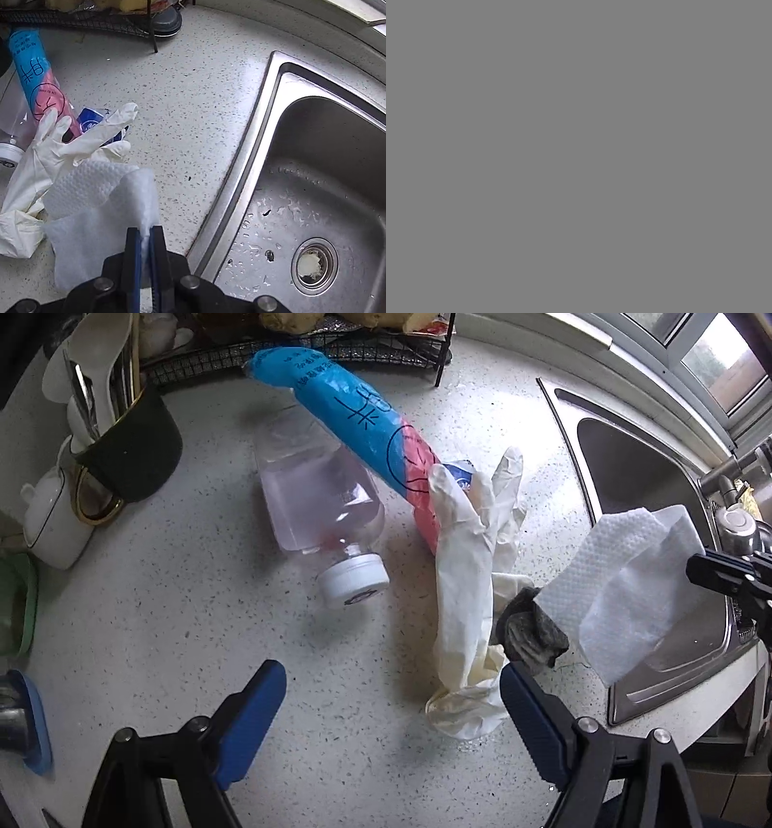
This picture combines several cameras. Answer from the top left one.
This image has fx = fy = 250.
lens-to-steel sink located at (340,218) distance: 0.44 m
distance between the white paper towel located at (101,214) and the cream latex glove located at (48,174): 0.09 m
nearer to lens (the desk located at (194,105) / the cream latex glove located at (48,174)): The cream latex glove
